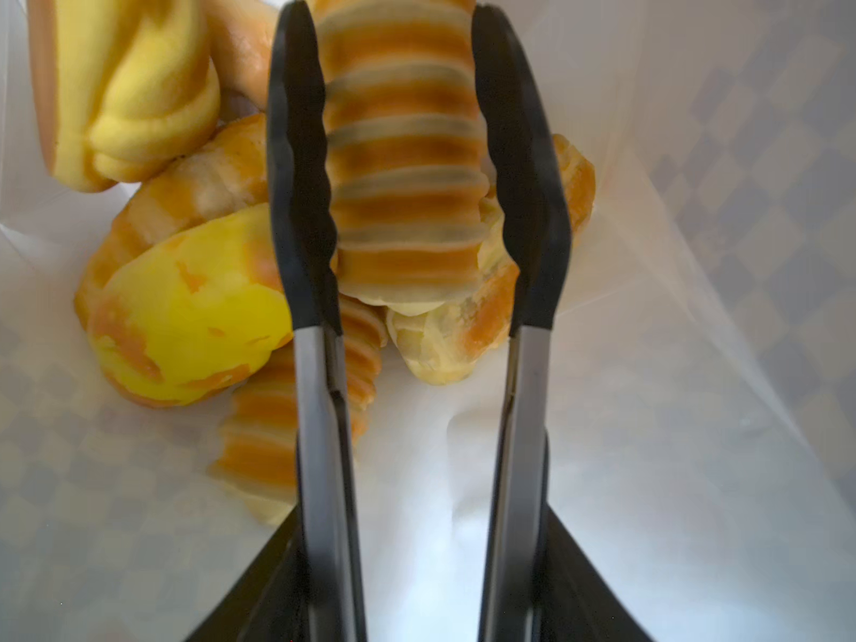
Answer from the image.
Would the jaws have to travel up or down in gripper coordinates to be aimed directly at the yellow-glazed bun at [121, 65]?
up
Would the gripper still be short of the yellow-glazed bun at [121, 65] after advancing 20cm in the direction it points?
no
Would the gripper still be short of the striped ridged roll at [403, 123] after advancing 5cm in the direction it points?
yes
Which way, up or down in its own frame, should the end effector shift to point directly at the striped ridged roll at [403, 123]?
up
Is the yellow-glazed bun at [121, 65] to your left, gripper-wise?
yes
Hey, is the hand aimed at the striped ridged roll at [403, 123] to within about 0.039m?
no
